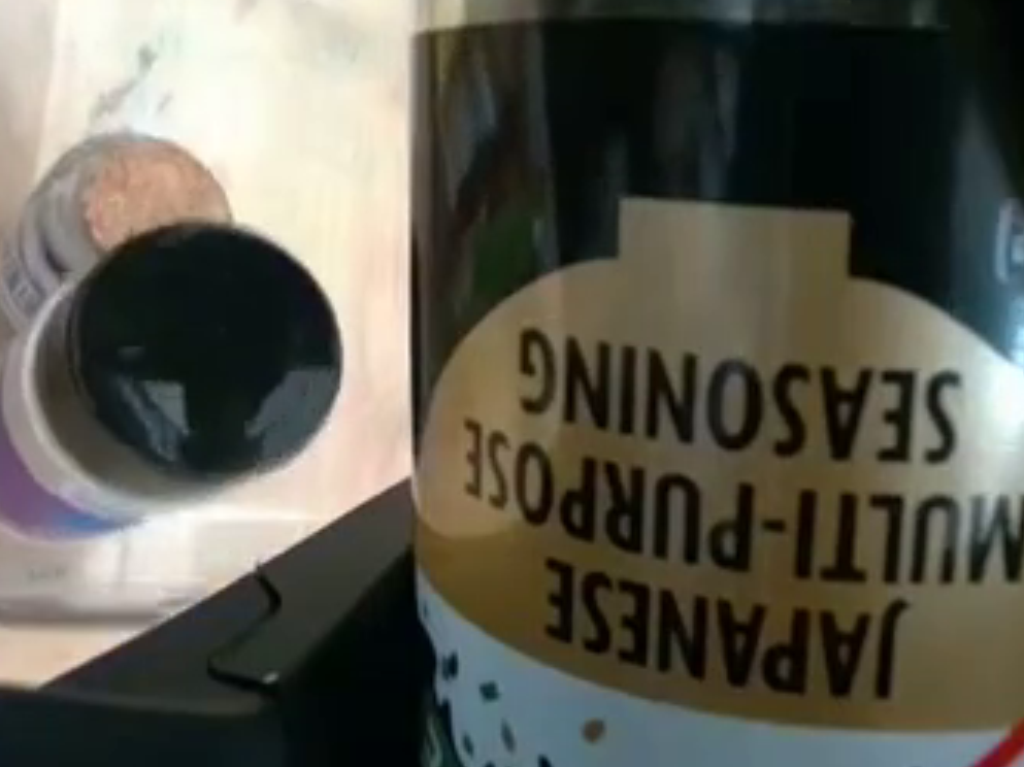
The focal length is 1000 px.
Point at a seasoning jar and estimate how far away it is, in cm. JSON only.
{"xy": [153, 397], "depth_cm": 15.3}
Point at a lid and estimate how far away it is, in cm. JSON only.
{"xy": [202, 323], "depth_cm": 16.1}
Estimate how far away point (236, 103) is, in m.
0.30
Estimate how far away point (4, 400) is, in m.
0.17
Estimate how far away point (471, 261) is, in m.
0.06
